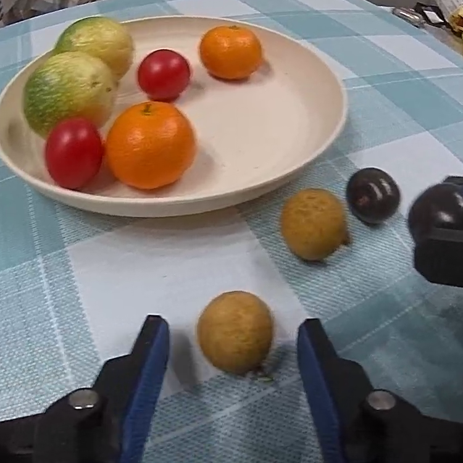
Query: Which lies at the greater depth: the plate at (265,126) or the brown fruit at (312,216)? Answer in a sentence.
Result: Of the plate at (265,126) and the brown fruit at (312,216), the more remote from the camera is the plate.
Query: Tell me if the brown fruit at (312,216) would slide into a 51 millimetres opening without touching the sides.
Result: yep
